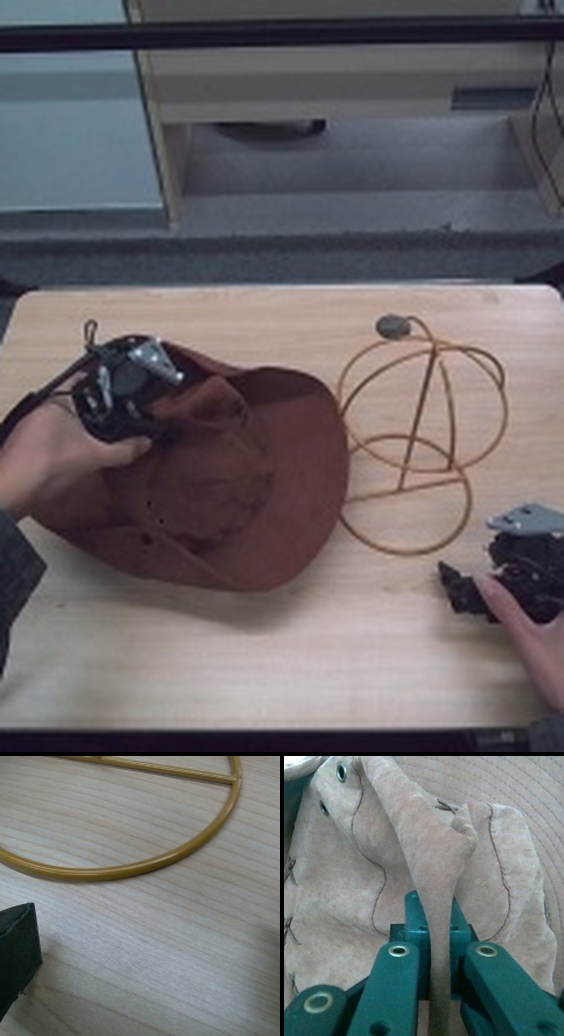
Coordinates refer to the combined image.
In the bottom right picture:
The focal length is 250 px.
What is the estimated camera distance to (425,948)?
8.5 centimetres

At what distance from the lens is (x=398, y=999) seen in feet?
0.182

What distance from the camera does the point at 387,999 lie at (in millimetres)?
55

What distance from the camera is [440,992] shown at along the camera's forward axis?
81mm

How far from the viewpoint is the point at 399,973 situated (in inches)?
2.51

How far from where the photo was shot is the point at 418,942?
84 mm

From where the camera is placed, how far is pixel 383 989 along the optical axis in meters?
0.058

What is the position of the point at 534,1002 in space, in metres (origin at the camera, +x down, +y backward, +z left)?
(0.023, -0.056, -0.023)

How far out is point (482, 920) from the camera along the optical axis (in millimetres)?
130

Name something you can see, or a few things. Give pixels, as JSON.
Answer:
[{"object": "hat", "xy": [435, 855]}]

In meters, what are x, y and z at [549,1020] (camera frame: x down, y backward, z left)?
(0.024, -0.051, -0.024)
